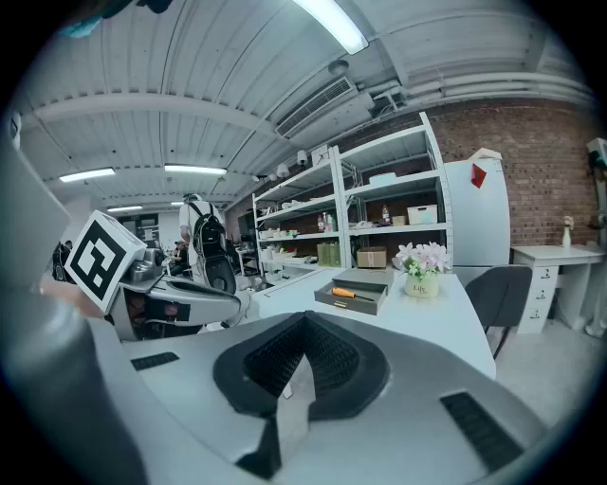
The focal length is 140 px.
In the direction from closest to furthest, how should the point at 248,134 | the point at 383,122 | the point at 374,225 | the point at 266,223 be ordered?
the point at 374,225 < the point at 383,122 < the point at 248,134 < the point at 266,223

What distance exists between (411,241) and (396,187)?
742 millimetres

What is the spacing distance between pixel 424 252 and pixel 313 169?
1635mm

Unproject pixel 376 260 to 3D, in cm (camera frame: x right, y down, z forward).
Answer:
(70.2, 17.0, 130.8)

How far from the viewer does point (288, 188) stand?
228.1cm

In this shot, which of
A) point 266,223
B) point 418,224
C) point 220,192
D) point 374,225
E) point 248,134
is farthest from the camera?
point 220,192

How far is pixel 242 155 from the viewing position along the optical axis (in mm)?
2741

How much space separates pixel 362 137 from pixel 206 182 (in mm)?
4344

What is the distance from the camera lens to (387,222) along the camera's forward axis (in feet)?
4.192

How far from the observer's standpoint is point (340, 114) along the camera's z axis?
4.806ft

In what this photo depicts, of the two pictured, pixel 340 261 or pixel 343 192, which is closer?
pixel 343 192

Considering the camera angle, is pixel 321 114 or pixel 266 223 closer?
pixel 321 114

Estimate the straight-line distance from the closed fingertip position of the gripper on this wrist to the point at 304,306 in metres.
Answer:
0.423

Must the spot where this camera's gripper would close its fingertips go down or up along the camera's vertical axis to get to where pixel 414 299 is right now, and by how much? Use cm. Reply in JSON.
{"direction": "down", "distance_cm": 14.3}

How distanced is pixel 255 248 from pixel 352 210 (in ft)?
8.661

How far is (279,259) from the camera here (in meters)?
2.436

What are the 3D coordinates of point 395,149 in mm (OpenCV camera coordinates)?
(965, -992, 1213)

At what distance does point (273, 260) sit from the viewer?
248.8 centimetres

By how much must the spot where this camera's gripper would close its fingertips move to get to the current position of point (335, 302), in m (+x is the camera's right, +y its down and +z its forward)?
(0.112, 0.148, 0.348)

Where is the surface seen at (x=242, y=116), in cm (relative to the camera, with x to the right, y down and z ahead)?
(-88.2, -180.4, 157.3)

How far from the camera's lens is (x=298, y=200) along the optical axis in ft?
9.219

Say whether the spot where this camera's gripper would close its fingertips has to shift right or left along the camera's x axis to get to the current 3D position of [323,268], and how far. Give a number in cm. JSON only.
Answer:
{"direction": "right", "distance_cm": 14.8}

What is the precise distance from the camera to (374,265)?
4.344 feet

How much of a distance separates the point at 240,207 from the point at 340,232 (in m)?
4.437

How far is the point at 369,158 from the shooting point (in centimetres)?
146.8

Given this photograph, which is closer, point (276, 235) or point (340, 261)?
point (340, 261)

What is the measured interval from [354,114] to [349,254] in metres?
1.827
